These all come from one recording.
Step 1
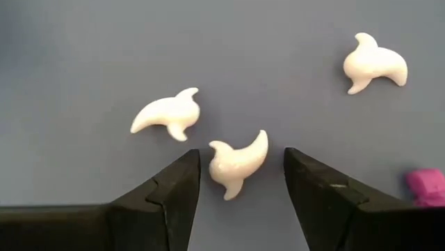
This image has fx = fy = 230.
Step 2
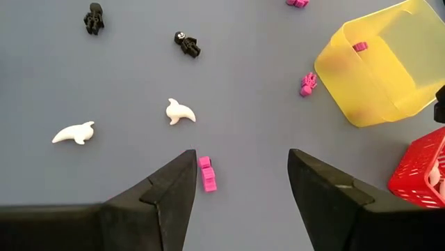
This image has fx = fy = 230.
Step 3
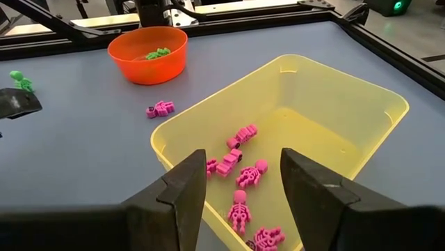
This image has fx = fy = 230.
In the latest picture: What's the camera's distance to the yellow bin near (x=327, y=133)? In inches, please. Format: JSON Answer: {"result_in": 9.9}
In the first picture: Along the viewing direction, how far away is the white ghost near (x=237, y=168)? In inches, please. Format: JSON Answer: {"result_in": 4.0}
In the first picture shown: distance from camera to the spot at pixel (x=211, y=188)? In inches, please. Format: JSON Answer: {"result_in": 4.4}
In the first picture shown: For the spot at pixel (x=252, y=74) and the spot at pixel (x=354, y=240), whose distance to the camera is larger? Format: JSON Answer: {"result": "spot at pixel (x=252, y=74)"}
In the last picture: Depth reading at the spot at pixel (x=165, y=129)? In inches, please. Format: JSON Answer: {"result_in": 7.1}
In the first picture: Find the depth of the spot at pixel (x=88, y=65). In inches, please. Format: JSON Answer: {"result_in": 4.5}
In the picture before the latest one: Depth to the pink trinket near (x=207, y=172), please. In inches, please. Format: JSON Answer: {"result_in": 8.5}
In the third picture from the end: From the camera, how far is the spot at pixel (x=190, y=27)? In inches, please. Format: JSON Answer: {"result_in": 4.4}
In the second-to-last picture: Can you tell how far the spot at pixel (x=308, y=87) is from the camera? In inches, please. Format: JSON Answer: {"result_in": 11.2}
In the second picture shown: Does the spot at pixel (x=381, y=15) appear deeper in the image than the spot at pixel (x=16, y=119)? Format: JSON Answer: {"result": true}
